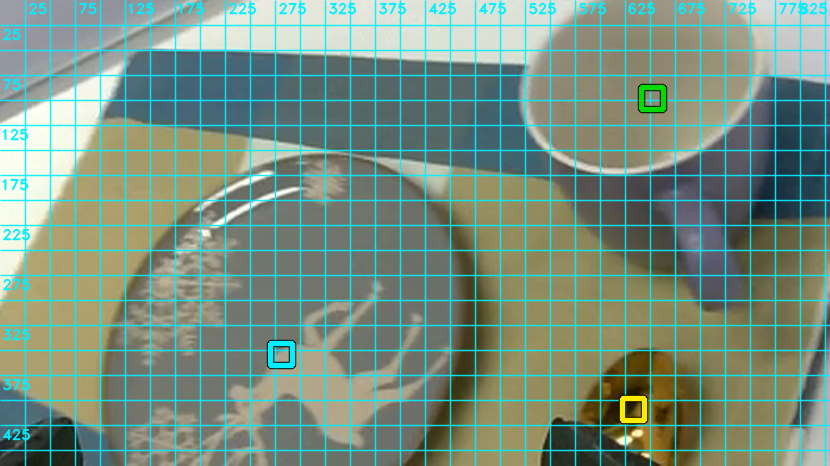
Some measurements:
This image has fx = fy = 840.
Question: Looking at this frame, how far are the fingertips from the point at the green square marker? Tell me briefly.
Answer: About 25.3 centimeters.

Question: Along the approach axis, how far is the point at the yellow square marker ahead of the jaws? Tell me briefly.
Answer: 10.2 centimeters ahead.

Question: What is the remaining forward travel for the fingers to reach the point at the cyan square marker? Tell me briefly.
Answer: Something like 19.0 centimeters.

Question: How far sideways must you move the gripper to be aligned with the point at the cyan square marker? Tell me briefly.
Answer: Roughly 1.4 centimeters left.

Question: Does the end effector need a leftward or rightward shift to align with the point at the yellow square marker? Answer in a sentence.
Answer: It's right for the point at the yellow square marker.

